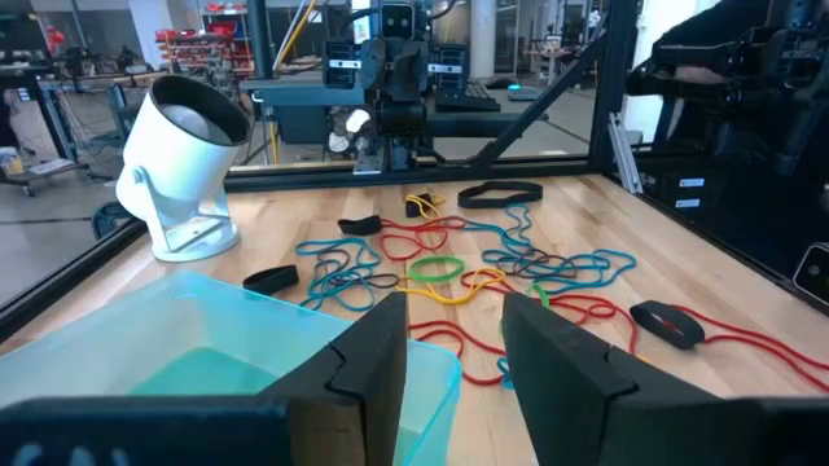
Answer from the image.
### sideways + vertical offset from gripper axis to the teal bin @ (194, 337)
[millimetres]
left 215 mm / down 161 mm

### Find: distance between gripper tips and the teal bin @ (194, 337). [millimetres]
353 mm

